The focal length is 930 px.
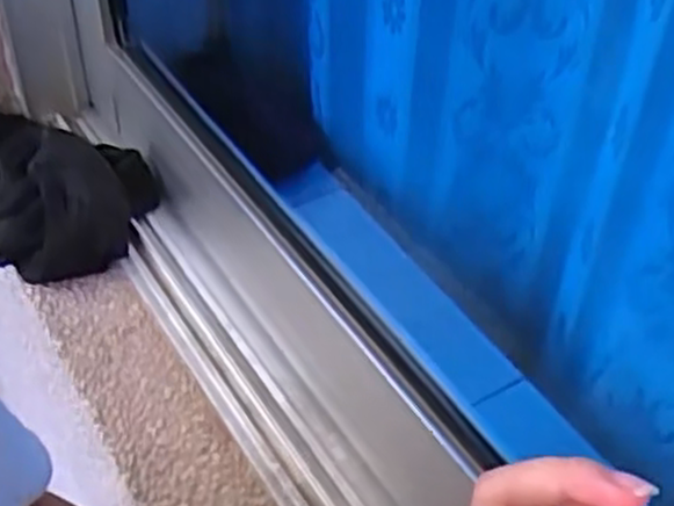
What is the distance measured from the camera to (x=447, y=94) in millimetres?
564

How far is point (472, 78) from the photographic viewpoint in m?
0.532

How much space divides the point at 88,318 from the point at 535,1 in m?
0.321

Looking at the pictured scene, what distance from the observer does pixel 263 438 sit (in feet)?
1.650

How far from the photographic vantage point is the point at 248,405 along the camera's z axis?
1.687 ft

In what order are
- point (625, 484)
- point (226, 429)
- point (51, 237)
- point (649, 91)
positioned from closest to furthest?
point (625, 484) → point (649, 91) → point (226, 429) → point (51, 237)

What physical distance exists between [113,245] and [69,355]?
0.075 metres

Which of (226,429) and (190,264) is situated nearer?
(226,429)

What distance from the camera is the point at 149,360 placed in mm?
546

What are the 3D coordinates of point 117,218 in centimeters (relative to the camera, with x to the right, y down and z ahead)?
(-14.0, -2.2, 58.7)

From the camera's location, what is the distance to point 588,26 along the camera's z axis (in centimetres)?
49.2

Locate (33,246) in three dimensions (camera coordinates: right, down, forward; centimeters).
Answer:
(-19.1, -0.4, 57.5)

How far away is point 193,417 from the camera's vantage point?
20.34 inches

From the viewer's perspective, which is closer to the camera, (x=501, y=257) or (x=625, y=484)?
(x=625, y=484)

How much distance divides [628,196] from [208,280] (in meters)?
0.256

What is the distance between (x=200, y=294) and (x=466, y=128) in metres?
0.192

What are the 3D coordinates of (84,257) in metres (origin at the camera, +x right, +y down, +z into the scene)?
(-0.160, 0.003, 0.581)

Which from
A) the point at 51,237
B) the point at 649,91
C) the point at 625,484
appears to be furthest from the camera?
the point at 51,237

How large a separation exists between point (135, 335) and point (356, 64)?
0.718ft

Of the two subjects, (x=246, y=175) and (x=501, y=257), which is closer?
(x=246, y=175)

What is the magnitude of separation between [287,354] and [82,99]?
0.887 feet

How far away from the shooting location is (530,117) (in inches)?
21.41

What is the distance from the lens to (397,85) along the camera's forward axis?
58.5 centimetres
